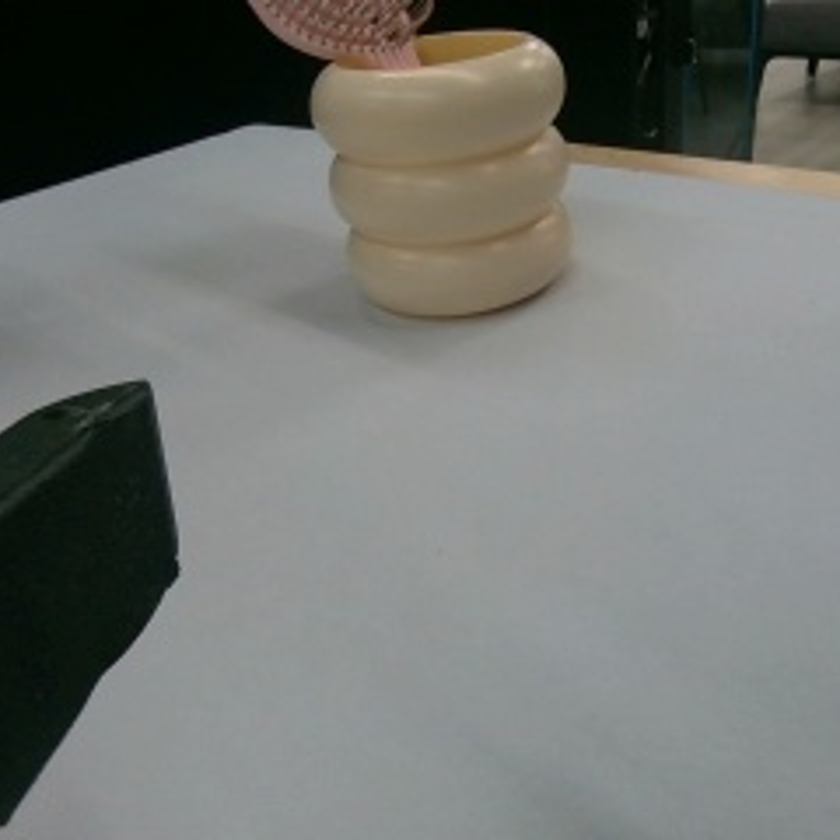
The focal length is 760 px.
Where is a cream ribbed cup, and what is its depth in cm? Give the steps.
Position in the image: (446, 169)
Endpoints: (329, 180), (564, 170)
Span in pixels = √((564 − 329)² + (180 − 170)²) = 235 px
Physical span ≈ 9.5 cm
Distance = focal length × physical span / span in pixels = 760 × 9.5 / 235 = 30.7 cm
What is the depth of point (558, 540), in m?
0.208
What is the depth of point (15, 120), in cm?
76.8
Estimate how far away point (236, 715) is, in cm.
17.2
